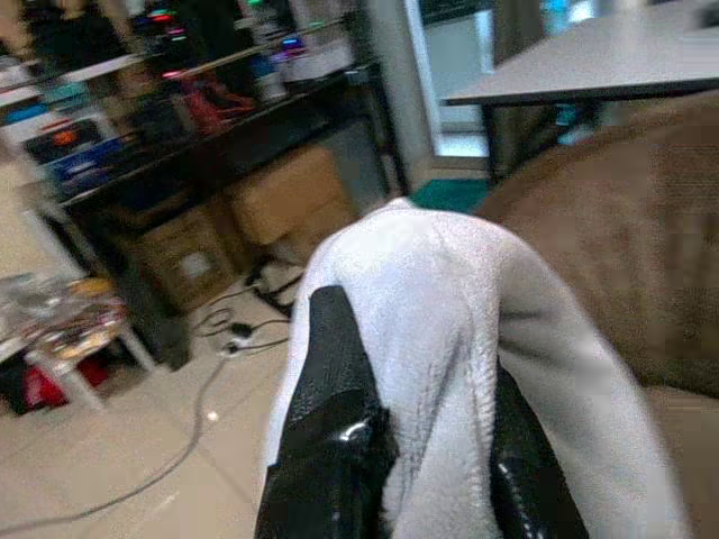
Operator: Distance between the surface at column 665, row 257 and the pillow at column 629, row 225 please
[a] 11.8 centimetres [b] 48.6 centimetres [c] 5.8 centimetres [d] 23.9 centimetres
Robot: c
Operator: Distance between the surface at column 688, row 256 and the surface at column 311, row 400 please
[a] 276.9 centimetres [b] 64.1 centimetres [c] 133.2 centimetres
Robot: b
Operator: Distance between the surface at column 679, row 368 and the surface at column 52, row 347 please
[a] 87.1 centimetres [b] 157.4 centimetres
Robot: b
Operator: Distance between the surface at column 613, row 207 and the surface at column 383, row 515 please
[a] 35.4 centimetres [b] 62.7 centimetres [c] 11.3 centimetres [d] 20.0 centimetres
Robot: b
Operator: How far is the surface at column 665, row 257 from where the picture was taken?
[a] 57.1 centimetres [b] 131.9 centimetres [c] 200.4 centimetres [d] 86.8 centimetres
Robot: a
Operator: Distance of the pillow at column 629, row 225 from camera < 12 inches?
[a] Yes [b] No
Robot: b
